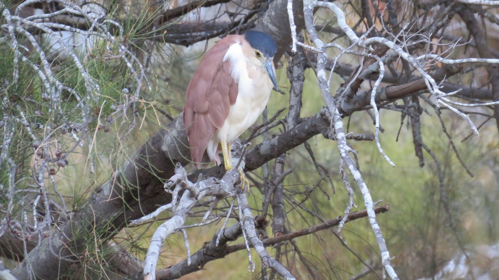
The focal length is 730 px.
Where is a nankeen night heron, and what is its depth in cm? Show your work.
Location: (228, 94)
Edges: (194, 163), (258, 32)
Span in pixels = √((258 − 194)² + (163 − 32)²) = 146 px
Actual span ≈ 38.0 cm
Distance = focal length × actual span / span in pixels = 730 × 38.0 / 146 = 190.0 cm
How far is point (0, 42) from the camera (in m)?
1.619
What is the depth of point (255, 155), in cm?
182.5
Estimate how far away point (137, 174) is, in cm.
180.2
